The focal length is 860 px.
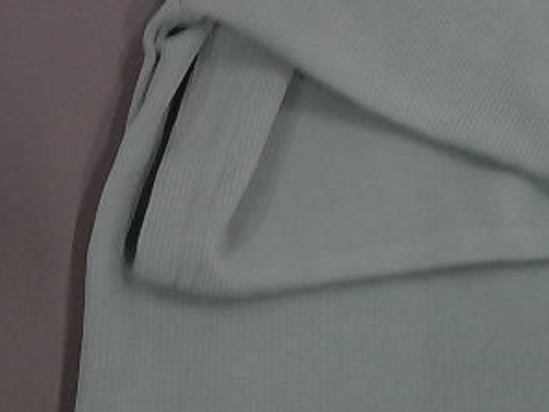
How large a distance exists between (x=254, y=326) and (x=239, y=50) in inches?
4.05

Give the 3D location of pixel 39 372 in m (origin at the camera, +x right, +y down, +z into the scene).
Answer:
(-0.080, 0.057, 0.290)

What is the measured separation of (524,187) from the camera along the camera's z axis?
0.346m

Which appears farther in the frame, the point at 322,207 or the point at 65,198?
the point at 322,207

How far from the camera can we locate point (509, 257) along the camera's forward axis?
339mm

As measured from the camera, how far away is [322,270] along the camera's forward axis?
319mm

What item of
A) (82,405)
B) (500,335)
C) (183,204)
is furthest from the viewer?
(500,335)

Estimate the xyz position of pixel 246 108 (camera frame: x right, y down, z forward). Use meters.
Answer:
(-0.010, -0.037, 0.320)

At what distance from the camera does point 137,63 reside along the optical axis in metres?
0.320

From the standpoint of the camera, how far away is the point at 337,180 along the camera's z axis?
329 millimetres

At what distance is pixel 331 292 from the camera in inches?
12.62

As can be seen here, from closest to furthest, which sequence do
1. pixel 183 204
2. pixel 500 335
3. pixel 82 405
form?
pixel 82 405 < pixel 183 204 < pixel 500 335

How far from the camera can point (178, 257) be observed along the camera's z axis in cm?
30.6

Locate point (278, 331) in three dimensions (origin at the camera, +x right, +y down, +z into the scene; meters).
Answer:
(0.001, 0.045, 0.312)

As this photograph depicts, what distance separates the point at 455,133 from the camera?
342mm

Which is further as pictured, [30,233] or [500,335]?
[500,335]

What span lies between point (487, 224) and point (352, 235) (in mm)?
53

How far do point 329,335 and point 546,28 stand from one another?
0.517 feet

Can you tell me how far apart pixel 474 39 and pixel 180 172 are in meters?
0.133

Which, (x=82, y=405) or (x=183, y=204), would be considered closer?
(x=82, y=405)

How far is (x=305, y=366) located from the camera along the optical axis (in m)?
0.313

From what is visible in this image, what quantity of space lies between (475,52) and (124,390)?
0.626ft

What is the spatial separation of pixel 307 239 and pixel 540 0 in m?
0.145
